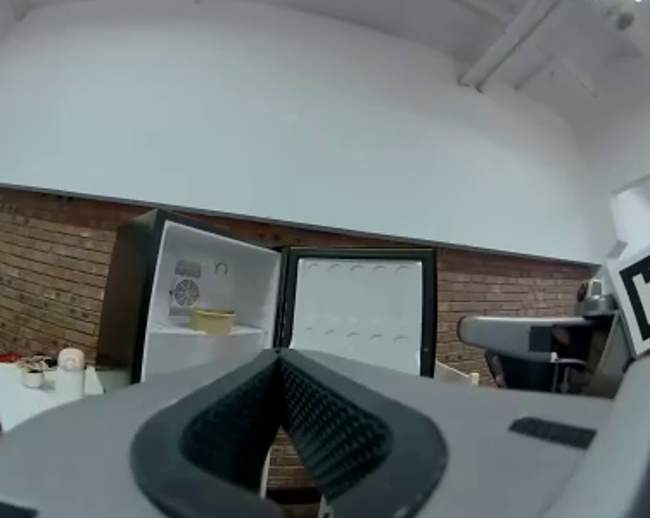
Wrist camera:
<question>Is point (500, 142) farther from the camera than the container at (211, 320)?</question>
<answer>yes</answer>
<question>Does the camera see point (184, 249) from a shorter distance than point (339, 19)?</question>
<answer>yes</answer>
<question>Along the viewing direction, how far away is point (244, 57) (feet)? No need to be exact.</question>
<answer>4 ft</answer>
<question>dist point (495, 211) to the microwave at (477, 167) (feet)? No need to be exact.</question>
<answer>There isn't a microwave in this view.</answer>
